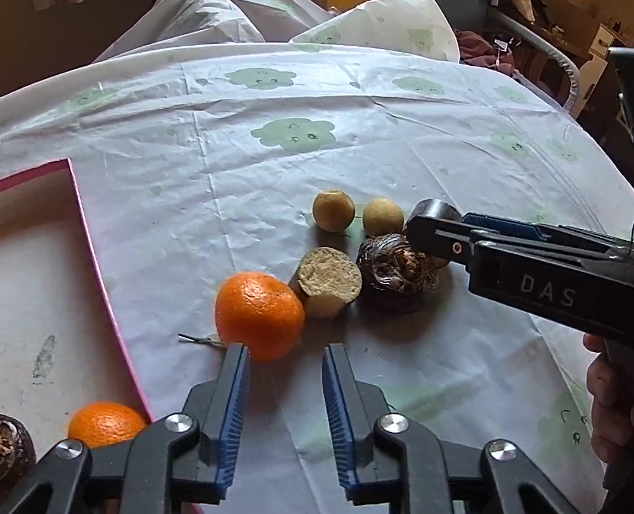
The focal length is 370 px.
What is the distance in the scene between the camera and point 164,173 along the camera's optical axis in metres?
0.223

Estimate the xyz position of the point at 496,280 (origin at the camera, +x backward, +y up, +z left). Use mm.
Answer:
(-115, -8, -62)

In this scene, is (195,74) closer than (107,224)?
No

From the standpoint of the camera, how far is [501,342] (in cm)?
19.4

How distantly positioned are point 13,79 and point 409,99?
1083mm

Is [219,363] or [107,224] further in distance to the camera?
[107,224]

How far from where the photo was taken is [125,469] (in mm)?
59

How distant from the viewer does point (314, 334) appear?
0.584 feet

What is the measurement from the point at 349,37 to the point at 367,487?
606mm

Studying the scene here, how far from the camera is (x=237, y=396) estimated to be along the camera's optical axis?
0.297 feet

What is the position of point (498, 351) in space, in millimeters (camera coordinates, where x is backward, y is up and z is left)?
(-190, -54, -107)

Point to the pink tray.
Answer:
[89,252]

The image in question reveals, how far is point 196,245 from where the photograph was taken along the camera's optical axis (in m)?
0.195

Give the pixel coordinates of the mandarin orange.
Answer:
(259, 316)

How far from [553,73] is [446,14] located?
0.600m

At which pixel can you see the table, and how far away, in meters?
[234, 152], 0.247 meters

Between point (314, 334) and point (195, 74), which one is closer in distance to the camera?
point (314, 334)

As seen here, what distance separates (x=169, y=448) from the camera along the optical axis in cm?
6.7

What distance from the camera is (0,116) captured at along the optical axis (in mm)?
214

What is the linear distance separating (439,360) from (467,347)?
21 millimetres
